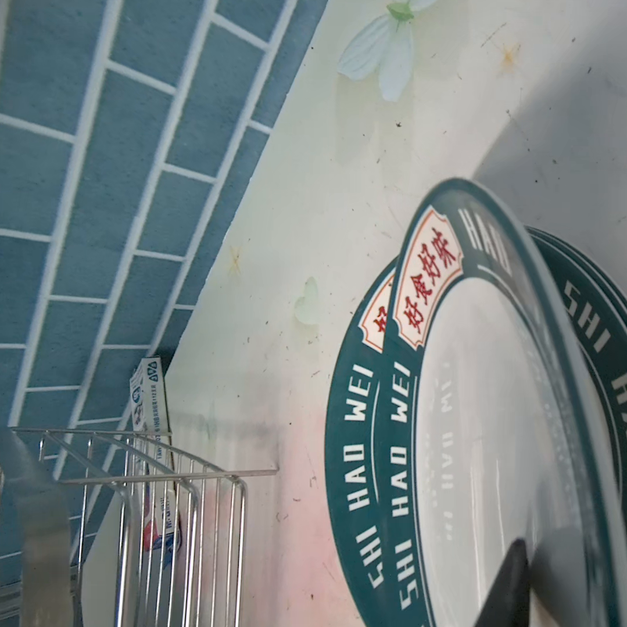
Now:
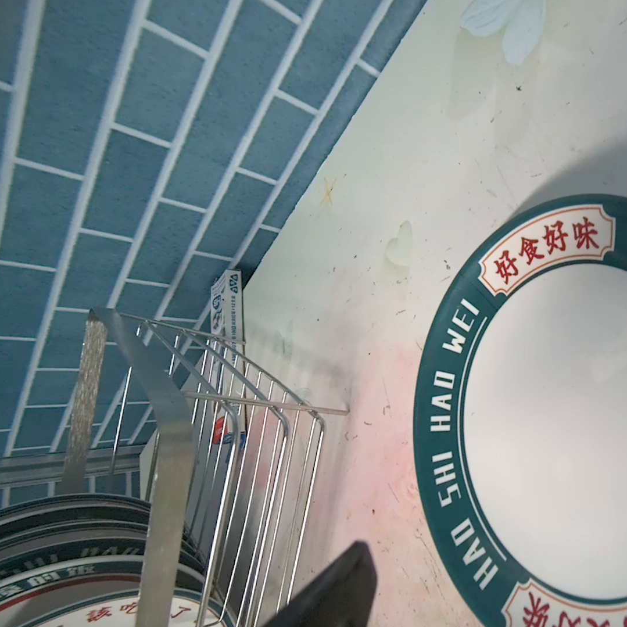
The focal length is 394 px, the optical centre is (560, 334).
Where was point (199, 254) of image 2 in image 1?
[108, 347]
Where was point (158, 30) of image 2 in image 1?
[11, 121]
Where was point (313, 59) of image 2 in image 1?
[198, 127]
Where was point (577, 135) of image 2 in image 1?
[458, 162]
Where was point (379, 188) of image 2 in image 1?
[282, 247]
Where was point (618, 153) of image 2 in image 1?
[497, 174]
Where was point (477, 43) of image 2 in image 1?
[357, 87]
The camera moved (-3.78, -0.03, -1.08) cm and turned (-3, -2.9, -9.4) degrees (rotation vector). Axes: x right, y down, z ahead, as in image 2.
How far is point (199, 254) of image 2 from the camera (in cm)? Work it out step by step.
Match in image 1: (108, 347)
Lens distortion: small
Corrected for the turn = (108, 347) rotated by (3, 2.9, 9.4) degrees = (155, 258)
Shift in x = 155 - 199 = -44 px
Pixels from centre = 155 - 560 = -405 px
Depth = (focal length * move right - pixels from centre * move ahead) / shift = (394 * (-3.78) - (-405) * (-1.08)) / (-44) = (-1489.32 - 437.4) / (-44) = -1926.72 / (-44) = 43.8 cm
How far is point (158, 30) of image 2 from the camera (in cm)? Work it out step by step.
Match in image 1: (11, 121)
Lens distortion: small, but non-square pixels can throw off triangulation
Estimated depth: about 28.5 cm
